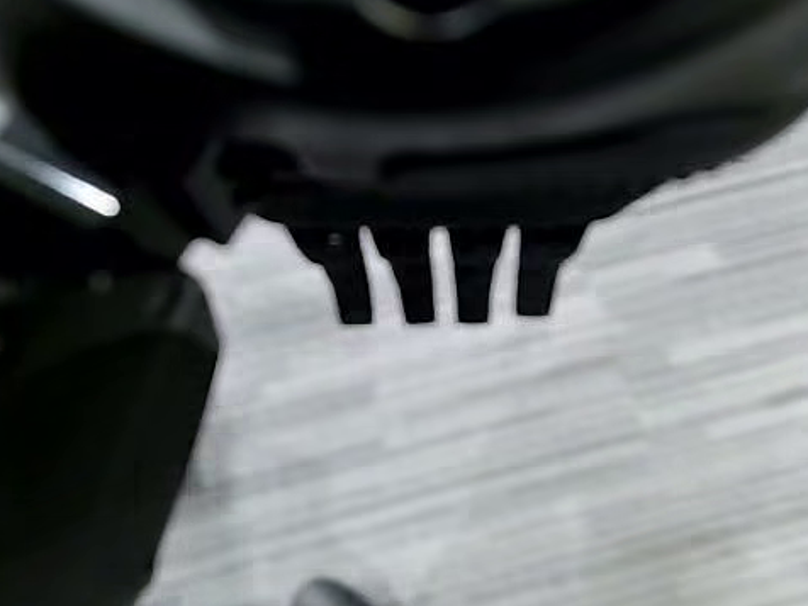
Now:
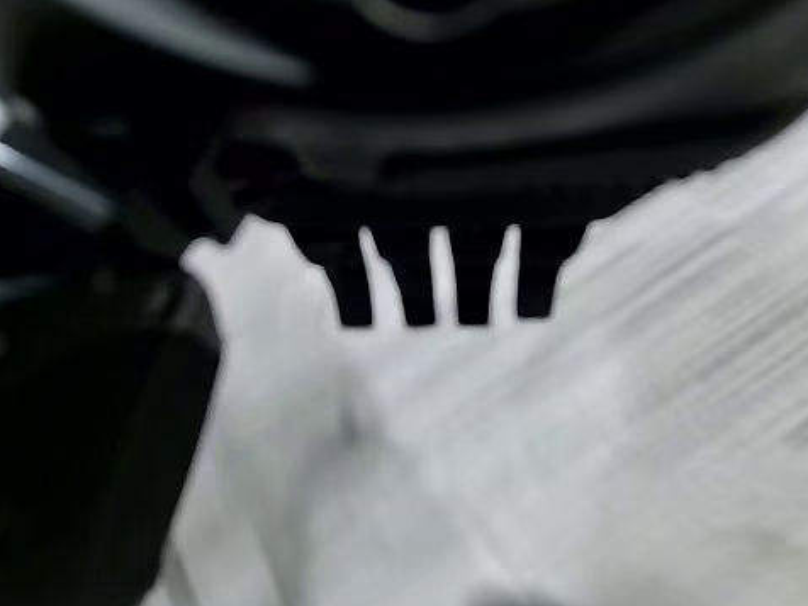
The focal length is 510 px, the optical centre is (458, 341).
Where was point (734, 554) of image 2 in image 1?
out of view
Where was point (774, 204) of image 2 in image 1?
[673, 465]
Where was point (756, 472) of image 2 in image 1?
out of view
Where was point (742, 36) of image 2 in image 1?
on the gripper
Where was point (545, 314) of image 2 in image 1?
on the gripper
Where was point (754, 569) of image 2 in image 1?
out of view
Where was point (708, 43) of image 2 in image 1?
on the gripper
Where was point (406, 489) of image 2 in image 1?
out of view
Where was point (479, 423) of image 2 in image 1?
[308, 573]
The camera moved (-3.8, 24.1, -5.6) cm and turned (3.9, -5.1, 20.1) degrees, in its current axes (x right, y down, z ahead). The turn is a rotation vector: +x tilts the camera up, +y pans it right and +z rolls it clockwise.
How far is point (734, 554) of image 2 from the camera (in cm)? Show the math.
Match in image 1: out of view, so can't triangulate
Estimated depth ~ 52.3 cm
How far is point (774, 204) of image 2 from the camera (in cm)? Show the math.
Match in image 1: (673, 465)
Lens distortion: small
With the camera's turn undone = (673, 465) rotated by (-3.9, 5.1, -20.1) degrees = (770, 413)
Disparity in y = 413 - 204 = 209 px
Pixels from centre = 413 - 341 = 72 px
Depth = (focal length * move down - pixels from centre * move ahead) / disparity = (510 * 24.1 - 72 * (-5.6)) / 209 = (12291 - (-403.2)) / 209 = 12694.2 / 209 = 60.7 cm
